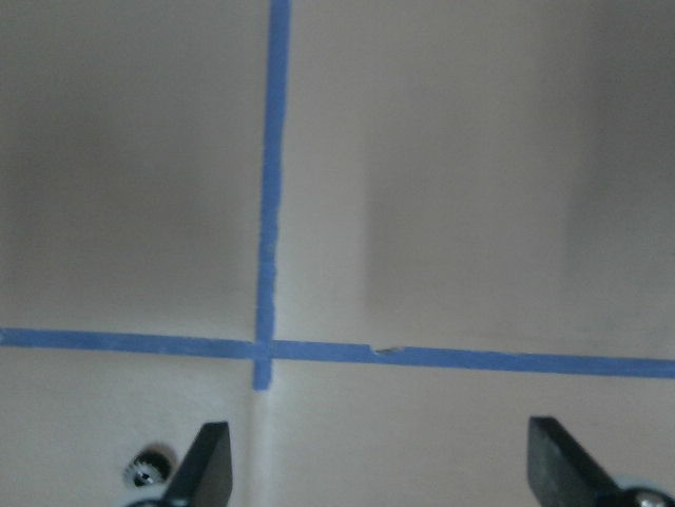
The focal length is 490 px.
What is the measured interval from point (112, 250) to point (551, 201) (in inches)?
8.63

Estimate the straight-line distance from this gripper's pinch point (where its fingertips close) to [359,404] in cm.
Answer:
9.8

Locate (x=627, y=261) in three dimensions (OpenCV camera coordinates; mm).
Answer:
(142, 4, 242)

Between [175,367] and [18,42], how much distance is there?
0.176m

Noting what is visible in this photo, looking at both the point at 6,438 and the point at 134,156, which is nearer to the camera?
the point at 134,156

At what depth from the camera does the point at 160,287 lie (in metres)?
0.250

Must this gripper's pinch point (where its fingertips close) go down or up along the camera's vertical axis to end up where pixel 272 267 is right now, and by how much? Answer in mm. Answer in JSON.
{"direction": "up", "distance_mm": 50}

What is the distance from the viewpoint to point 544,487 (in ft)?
0.438

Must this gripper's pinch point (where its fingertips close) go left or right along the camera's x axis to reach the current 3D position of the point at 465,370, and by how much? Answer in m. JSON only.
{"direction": "right", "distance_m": 0.053}

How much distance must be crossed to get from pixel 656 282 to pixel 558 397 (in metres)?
0.075

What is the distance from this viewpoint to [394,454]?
259 mm

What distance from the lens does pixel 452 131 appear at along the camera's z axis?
235 mm

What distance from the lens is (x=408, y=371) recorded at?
25.2 cm

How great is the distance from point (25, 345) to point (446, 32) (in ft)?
0.866

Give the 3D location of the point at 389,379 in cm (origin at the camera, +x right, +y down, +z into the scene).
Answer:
(2.6, 6.5, 25.3)

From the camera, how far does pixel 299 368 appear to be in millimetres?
254

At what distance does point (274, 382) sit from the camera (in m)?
0.255

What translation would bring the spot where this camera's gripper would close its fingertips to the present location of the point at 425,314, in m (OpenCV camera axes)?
(0.032, -0.027, 0.088)

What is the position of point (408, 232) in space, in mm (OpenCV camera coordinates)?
(34, -10, 243)

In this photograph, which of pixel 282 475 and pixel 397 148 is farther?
pixel 282 475

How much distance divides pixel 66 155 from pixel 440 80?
0.609ft

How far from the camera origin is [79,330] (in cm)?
25.4

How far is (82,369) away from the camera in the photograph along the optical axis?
0.257m

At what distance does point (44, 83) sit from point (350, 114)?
15.0cm
